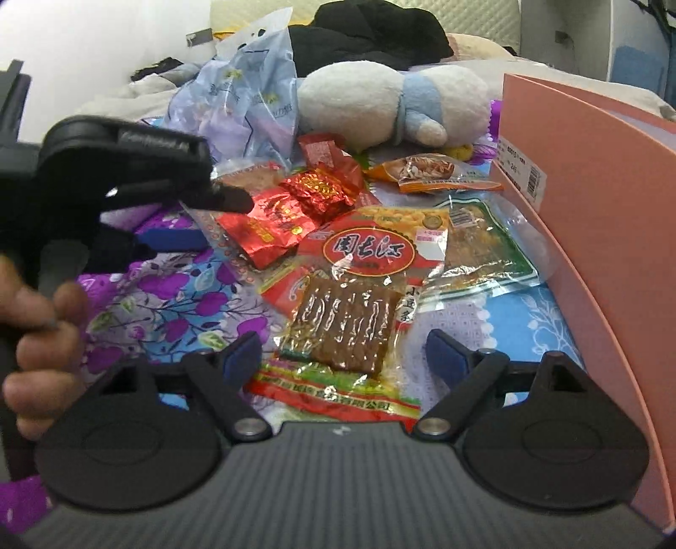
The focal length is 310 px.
In the actual world, the surface at [498, 474] is how far from the surface at [171, 147] (millimeters)? Answer in a sentence. In the real scene, the surface at [498, 474] and the surface at [171, 147] are separated by 159 millimetres, point to point.
distance from camera to the surface at [553, 362] (millimeters)? Answer in a sentence. In camera coordinates, the surface at [553, 362] has a depth of 74 millimetres.
Guess how far the surface at [206, 102] is from the lens. In millimeters, please. Answer in a sentence. The photo places the surface at [206, 102] at a depth of 294 millimetres.
